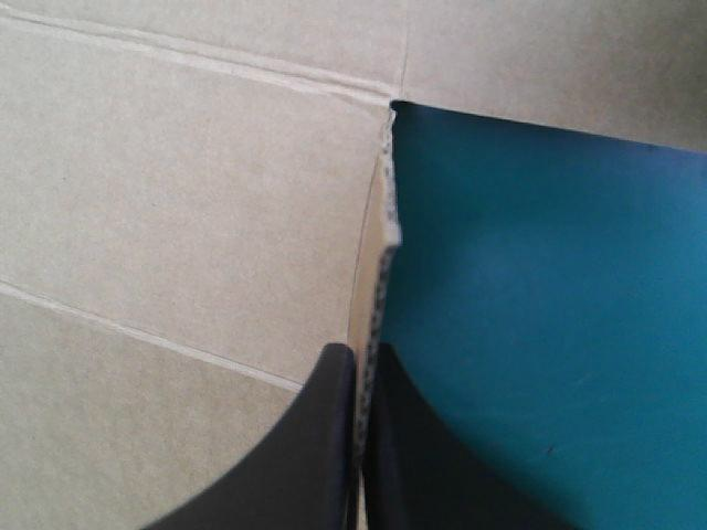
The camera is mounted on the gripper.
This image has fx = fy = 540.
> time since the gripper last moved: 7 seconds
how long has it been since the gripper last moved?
7 seconds
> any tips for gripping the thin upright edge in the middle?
pinch it gently so it doesn't bend or crush
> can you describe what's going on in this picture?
it's a close-up looking down at brown cardboard with fold lines, next to a smooth teal-blue area on the right. a thin cardboard edge sticks up in the middle, and the dark gripper fingers at the bottom are on either side of it.
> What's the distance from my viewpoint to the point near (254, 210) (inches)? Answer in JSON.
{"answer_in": 7.3}
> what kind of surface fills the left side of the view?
it's plain brown cardboard with a few crease lines running across it.
